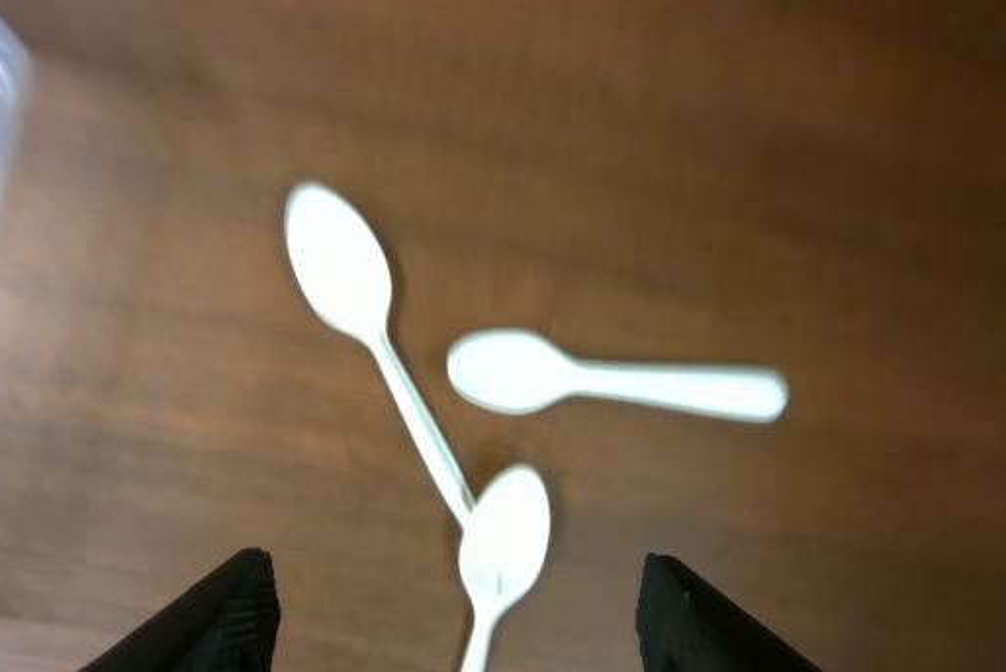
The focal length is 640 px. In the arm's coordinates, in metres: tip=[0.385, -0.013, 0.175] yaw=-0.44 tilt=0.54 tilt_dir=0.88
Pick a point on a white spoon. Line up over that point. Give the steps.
White spoon: at (511, 371)
Going straight down, the gripper lands at: (394, 466)
Gap right in the picture ~ 0.052 m
Gap up in the picture ~ 0.043 m
Picture right, in the arm's axes = (cos(yaw), sin(yaw)) = (cos(-0.44), sin(-0.44)) = (0.905, -0.426)
Picture up, in the arm's axes = (-sin(yaw), cos(yaw)) = (0.426, 0.905)
Move = gap right * picture right + gap up * picture up = 0.052 * (0.905, -0.426) + 0.043 * (0.426, 0.905) = (0.065, 0.017) m
New position = tip + move = (0.385, -0.013) + (0.065, 0.017) = (0.450, 0.004) m
Length of the move = sqrt(0.065**2 + 0.017**2) = 0.067 m
Lined up to begin with (within 0.02 m)? 0.067 >= 0.02, so no
